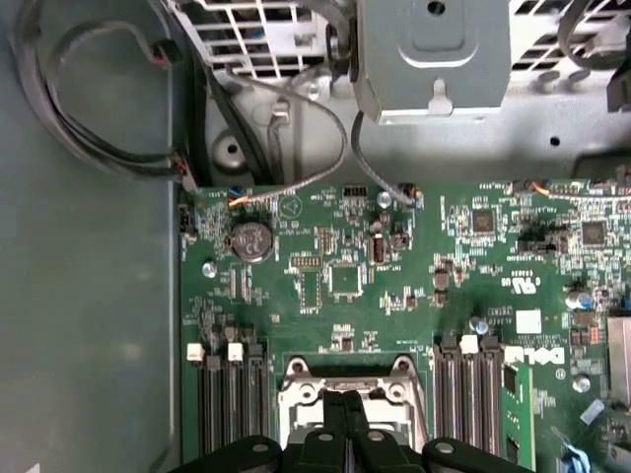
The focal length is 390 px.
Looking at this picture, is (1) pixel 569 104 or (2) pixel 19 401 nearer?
(2) pixel 19 401

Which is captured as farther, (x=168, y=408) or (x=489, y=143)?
(x=489, y=143)

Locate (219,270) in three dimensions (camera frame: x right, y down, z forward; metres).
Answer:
(-0.052, 0.016, 0.211)

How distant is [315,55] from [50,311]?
0.161m

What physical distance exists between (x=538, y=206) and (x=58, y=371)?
8.82 inches

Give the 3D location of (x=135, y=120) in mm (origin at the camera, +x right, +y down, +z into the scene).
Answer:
(-78, -52, 167)

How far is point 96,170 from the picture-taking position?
140 millimetres

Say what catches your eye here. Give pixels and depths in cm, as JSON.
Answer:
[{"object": "drive cage", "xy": [434, 59], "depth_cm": 12.8}]

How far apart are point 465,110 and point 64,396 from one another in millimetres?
157

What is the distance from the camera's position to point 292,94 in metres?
0.194

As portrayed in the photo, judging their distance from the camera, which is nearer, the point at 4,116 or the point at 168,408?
the point at 4,116

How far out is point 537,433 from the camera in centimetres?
20.2

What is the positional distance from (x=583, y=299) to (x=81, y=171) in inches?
9.09

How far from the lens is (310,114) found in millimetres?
227

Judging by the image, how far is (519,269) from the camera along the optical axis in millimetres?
206

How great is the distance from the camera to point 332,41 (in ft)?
0.501

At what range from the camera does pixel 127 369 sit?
0.160 m

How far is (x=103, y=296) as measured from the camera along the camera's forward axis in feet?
0.469
